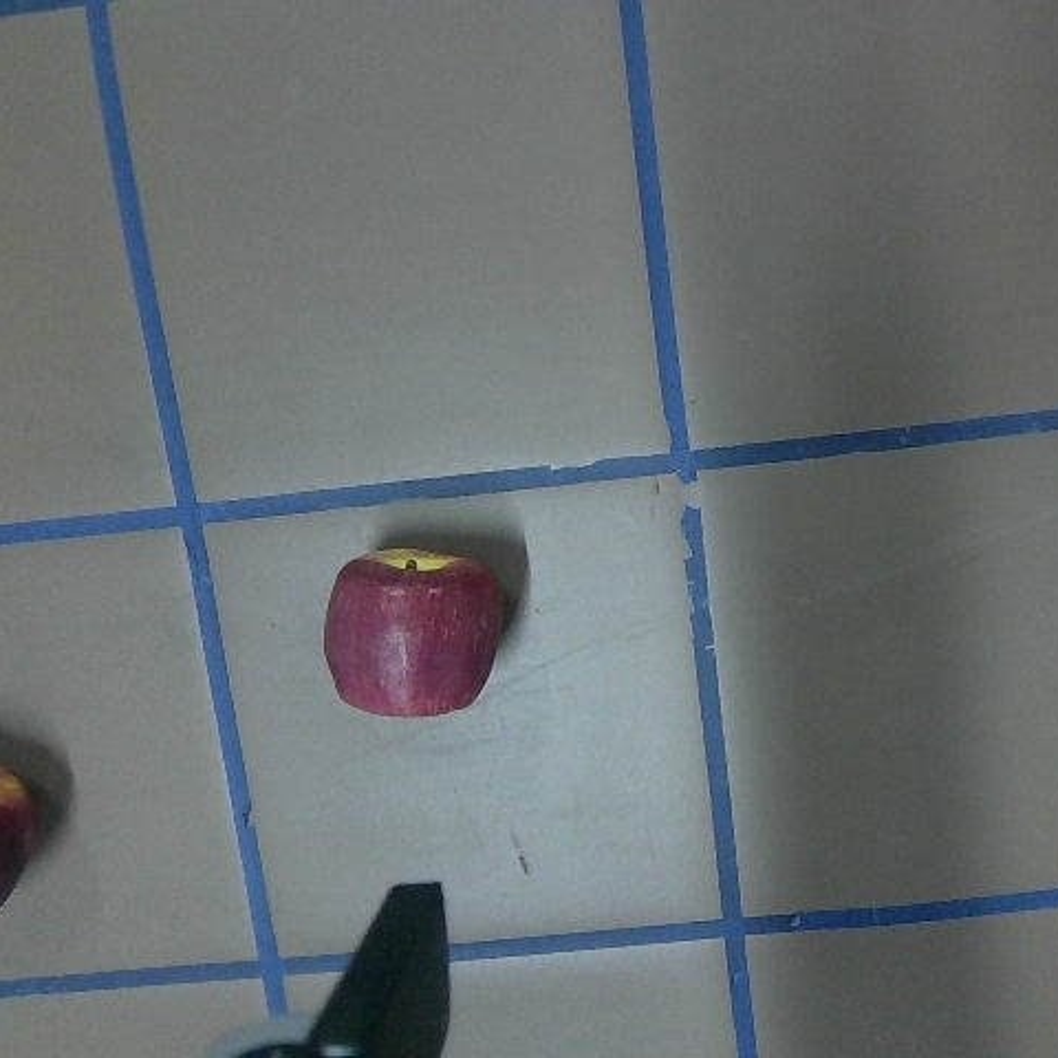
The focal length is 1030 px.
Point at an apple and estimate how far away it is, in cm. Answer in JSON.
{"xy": [413, 627], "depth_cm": 44.9}
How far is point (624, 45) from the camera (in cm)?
45.3
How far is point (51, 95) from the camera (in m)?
0.46
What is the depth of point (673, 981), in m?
0.54
